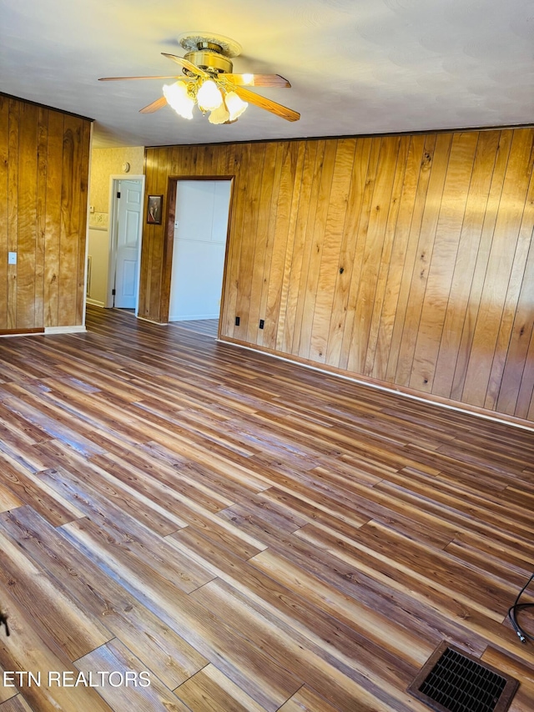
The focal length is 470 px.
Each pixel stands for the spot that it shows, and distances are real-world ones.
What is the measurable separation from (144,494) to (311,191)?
160 inches

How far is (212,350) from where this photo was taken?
18.7 ft

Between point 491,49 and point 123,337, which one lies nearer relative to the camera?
point 491,49

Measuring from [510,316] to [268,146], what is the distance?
3.34m

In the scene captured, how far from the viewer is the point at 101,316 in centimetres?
712

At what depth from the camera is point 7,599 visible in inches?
61.5

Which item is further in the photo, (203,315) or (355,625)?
(203,315)

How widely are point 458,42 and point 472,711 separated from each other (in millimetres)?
3133

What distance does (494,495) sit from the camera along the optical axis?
2822mm

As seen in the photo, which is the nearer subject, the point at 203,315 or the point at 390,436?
the point at 390,436

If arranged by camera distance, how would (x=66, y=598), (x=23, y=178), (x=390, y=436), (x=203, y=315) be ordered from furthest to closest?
(x=203, y=315), (x=23, y=178), (x=390, y=436), (x=66, y=598)

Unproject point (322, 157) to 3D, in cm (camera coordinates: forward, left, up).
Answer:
(518, -61, 219)

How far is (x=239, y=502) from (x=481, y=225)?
341cm

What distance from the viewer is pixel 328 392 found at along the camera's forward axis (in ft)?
14.9

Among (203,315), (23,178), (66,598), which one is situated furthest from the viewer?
(203,315)

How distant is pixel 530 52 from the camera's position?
8.75 ft

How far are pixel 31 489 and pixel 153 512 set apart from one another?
0.61 metres

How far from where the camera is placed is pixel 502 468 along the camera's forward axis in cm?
325

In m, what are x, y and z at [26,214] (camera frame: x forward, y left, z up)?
(5.14, 2.63, 1.54)

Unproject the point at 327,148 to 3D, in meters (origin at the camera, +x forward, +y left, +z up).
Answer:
(5.12, -0.66, 2.26)

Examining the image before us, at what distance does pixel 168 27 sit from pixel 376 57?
1.31m

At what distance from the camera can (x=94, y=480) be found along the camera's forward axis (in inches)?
94.5

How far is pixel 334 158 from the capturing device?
509cm
